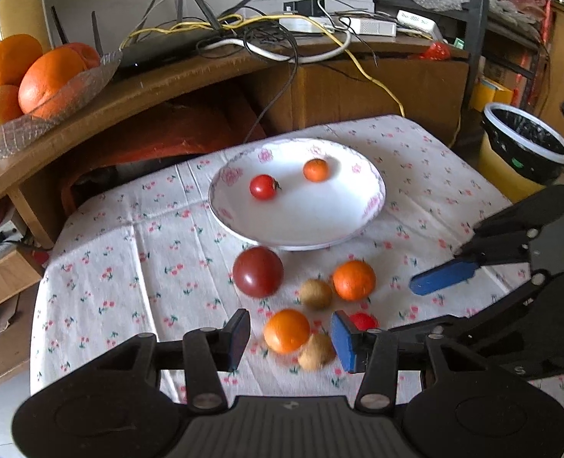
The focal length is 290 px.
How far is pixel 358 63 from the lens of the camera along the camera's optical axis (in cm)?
36.3

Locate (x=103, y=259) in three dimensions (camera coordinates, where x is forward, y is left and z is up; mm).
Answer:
(273, 200, -31)

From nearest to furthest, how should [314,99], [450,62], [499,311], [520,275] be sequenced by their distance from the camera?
[499,311] → [520,275] → [314,99] → [450,62]

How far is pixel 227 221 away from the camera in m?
0.268

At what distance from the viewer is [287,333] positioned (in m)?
0.186

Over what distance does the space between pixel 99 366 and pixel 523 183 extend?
0.725 metres

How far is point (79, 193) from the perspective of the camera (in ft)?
1.100

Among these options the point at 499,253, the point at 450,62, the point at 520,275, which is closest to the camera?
the point at 499,253

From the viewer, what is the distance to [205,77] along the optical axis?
0.943 ft

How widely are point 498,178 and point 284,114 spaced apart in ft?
1.684

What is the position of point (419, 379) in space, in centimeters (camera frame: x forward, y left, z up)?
(17.4, -10.3, -11.1)

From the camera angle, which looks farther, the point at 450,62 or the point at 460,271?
the point at 450,62

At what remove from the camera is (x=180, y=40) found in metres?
0.355

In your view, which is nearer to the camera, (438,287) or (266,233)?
(438,287)

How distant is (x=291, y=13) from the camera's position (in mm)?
486

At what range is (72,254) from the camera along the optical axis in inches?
10.84

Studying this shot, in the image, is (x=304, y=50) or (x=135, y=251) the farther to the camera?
(x=304, y=50)

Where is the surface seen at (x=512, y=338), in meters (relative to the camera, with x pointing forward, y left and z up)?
(0.085, -0.098, -0.045)

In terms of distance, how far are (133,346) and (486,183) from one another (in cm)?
42.4

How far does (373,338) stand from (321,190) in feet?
0.779

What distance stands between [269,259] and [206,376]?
15.6 centimetres

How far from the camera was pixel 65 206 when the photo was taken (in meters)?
0.319

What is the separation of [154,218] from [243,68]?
209 millimetres
